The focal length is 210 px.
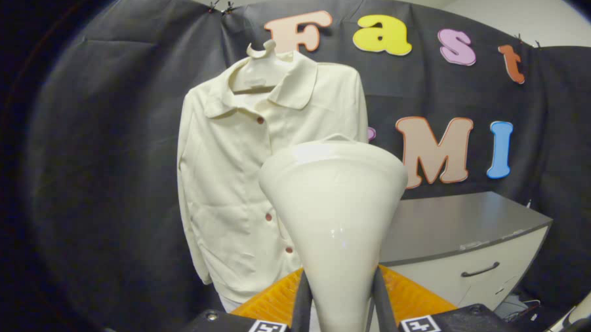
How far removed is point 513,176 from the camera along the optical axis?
1.893 feet

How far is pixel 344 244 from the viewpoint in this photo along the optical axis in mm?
108

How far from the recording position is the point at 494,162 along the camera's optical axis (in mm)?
598

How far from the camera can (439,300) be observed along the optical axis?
6.3 cm

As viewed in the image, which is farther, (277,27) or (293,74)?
(277,27)

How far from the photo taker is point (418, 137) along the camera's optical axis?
659mm

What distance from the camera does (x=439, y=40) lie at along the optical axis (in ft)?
1.858

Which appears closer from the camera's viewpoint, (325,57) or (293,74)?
(293,74)

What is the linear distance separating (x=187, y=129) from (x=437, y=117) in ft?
2.590

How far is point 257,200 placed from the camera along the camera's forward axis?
0.381 metres

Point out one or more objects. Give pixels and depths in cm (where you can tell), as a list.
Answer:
- cabinet (478, 249): 27.3 cm
- cream shirt (248, 178): 38.3 cm
- garment steamer (334, 230): 11.2 cm
- hanger (262, 69)
- black cloth wall (117, 152)

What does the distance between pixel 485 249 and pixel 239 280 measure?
546 mm

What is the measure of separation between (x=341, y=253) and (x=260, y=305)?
0.057 metres

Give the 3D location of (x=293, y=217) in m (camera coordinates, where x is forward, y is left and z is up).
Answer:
(0.127, 0.002, -0.036)

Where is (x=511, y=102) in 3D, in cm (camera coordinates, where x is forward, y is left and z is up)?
(52.4, -93.1, 36.8)

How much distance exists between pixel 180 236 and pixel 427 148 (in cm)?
91.3

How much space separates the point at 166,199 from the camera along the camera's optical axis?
1.815 ft
